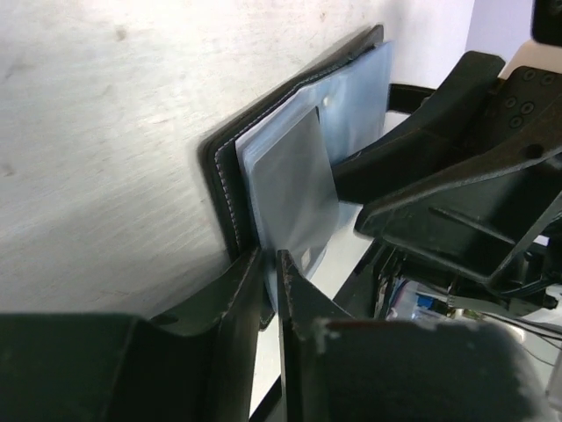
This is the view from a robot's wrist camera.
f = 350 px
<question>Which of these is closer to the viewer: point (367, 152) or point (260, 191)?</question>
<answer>Point (260, 191)</answer>
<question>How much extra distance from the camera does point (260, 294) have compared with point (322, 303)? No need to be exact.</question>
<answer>6cm</answer>
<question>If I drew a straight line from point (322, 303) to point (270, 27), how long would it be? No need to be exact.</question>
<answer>10cm</answer>
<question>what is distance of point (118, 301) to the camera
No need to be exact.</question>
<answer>10cm</answer>
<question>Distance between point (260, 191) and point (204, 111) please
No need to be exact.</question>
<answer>4cm</answer>
